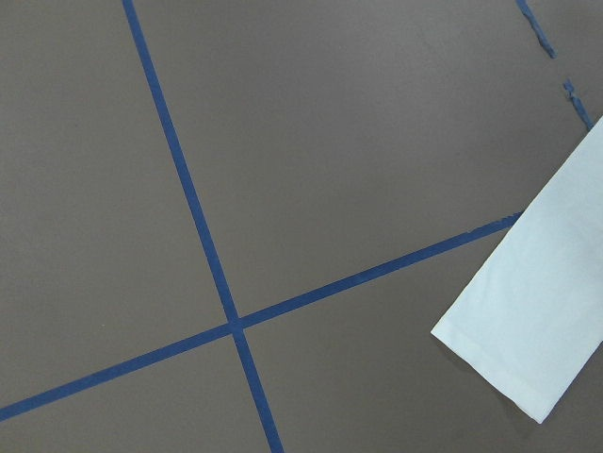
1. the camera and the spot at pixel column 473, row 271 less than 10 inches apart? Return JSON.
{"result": false}
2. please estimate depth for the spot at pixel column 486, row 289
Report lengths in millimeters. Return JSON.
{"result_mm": 401}
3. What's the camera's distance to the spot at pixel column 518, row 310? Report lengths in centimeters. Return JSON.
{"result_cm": 39.8}
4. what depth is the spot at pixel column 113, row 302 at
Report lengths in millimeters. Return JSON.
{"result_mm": 382}
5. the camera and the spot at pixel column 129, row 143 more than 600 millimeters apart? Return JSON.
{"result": false}
